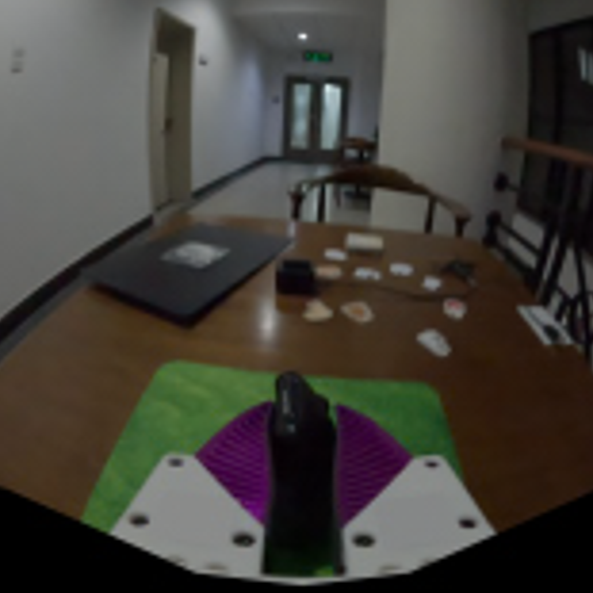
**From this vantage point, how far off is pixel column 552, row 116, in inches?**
126.3 in

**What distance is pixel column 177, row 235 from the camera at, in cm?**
58.5 cm

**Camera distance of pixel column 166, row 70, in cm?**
264.9 cm

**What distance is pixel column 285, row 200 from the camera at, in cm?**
376.8 cm

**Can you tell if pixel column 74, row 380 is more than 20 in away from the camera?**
nope

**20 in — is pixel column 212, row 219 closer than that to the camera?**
nope

